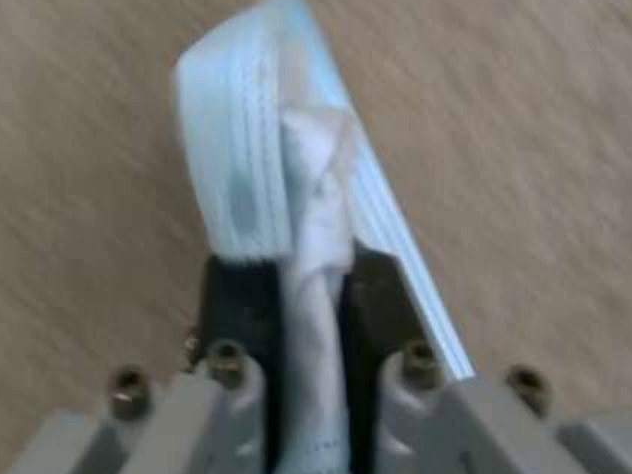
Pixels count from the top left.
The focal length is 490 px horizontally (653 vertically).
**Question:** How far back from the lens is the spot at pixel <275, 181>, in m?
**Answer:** 0.105 m

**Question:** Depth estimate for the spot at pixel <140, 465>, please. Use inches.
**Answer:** 2.5 in

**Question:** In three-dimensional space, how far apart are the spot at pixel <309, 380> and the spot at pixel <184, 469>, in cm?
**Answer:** 4.2 cm

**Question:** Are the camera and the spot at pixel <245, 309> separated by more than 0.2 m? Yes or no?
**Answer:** no

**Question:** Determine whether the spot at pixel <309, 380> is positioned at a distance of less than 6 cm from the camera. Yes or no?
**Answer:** no

